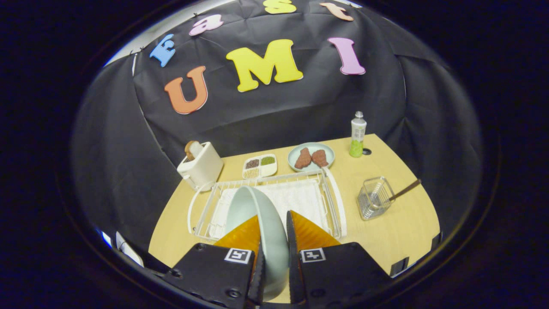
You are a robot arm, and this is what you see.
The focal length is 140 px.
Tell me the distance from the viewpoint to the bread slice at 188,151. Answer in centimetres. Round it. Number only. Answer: 51
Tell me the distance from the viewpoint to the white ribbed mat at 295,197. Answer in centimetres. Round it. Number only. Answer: 44
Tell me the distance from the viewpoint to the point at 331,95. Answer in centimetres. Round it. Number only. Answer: 65
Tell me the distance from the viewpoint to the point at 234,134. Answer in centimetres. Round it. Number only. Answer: 80
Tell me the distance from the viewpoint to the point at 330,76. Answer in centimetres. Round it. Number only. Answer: 58
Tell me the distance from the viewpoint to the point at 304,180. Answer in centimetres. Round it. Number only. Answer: 49
